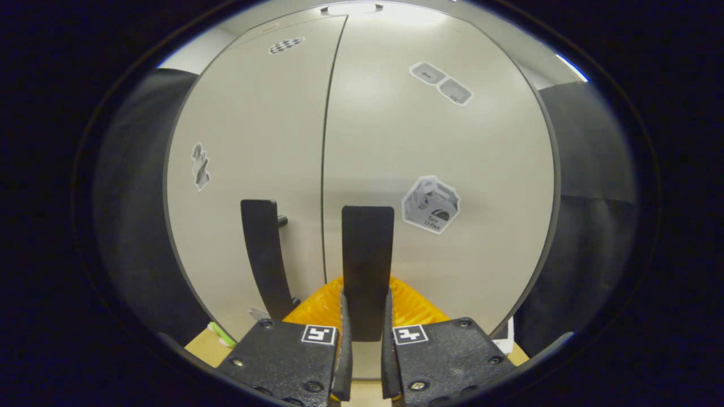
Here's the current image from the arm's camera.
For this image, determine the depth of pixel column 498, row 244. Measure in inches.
5.3 inches

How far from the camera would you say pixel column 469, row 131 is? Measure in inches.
4.7 inches

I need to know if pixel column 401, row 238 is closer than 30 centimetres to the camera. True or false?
True

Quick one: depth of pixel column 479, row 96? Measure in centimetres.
11.1 centimetres

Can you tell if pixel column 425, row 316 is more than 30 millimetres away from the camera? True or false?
True

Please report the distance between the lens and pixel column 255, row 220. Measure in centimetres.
10.4 centimetres

